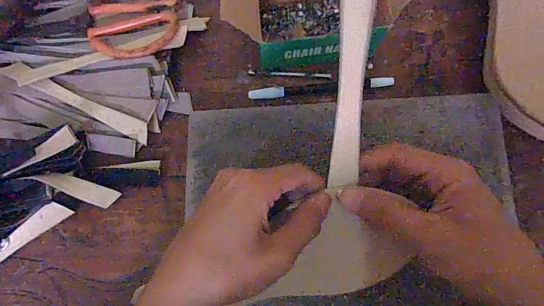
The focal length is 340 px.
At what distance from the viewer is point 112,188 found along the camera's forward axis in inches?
12.77

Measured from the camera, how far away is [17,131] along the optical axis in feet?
1.12

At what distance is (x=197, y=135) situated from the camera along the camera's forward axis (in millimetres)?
331

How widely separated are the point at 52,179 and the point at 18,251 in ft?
0.27

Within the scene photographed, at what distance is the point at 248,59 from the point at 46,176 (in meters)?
0.24

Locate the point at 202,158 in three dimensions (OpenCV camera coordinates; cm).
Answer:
(-6.9, 0.5, 32.3)

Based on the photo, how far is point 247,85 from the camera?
365 mm

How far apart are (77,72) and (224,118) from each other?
0.17 m

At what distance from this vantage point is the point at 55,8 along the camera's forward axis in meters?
0.36

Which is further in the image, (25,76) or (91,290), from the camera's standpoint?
(25,76)

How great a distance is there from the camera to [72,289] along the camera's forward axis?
30.5 cm

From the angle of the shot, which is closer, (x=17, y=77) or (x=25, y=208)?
(x=25, y=208)

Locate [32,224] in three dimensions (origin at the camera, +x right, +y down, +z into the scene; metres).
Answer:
(-0.239, 0.071, 0.309)

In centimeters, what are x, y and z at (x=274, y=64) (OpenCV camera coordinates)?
(0.1, -9.1, 36.1)

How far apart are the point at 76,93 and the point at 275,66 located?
0.21 m

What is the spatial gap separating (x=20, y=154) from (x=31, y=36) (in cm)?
13.1

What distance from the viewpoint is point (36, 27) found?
1.168 feet

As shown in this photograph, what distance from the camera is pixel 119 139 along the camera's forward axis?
33.5cm

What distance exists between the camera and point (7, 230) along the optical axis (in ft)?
0.99

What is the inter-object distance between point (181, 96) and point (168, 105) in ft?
0.06
